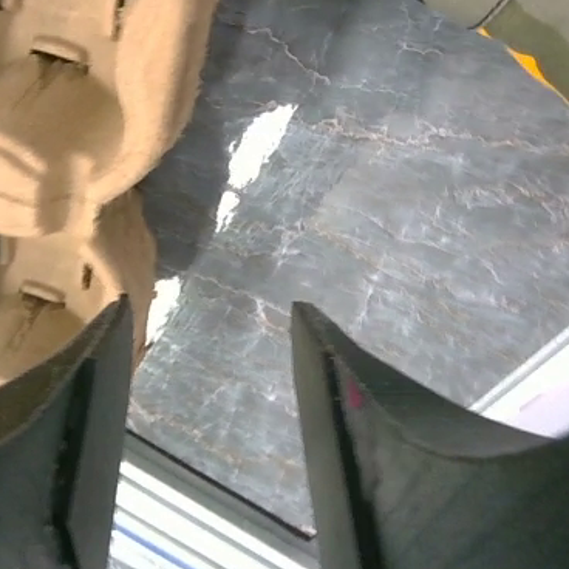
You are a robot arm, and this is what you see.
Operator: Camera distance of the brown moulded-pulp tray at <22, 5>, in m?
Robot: Approximately 0.203 m
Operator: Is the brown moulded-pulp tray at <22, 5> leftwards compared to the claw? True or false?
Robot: True
